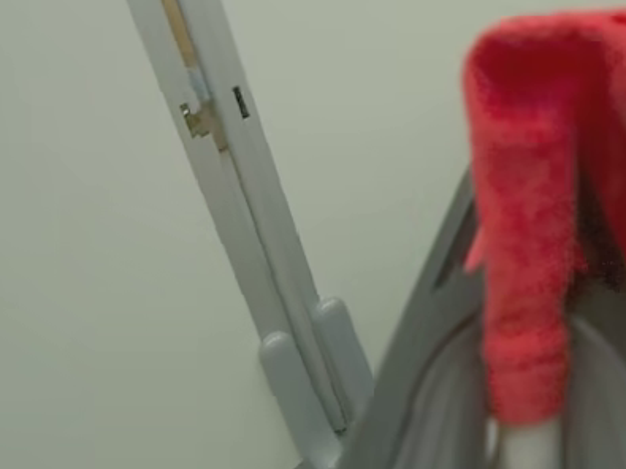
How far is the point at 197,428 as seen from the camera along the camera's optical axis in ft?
2.801

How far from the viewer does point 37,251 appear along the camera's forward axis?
2.436 ft

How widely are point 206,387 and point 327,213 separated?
21.5cm

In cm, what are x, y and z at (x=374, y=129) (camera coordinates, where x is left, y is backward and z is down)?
(-7.1, -90.5, -12.2)

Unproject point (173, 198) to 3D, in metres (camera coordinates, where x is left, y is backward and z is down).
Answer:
(0.129, -0.800, -0.037)

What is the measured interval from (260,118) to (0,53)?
24.2cm

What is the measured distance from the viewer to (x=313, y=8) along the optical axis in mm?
840

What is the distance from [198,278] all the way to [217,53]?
22.4 centimetres

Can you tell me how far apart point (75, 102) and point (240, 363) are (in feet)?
1.022

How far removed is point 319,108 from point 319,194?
9.4cm

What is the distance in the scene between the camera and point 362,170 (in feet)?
2.968

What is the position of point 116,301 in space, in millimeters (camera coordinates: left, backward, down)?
(174, -787, 59)

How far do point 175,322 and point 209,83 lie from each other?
0.772 feet

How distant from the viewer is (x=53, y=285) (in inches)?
29.72

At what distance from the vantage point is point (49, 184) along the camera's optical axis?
74.0 cm

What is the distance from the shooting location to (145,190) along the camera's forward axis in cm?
78.4

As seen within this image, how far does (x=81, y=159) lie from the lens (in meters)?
0.750

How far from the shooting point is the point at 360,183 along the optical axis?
0.908 m
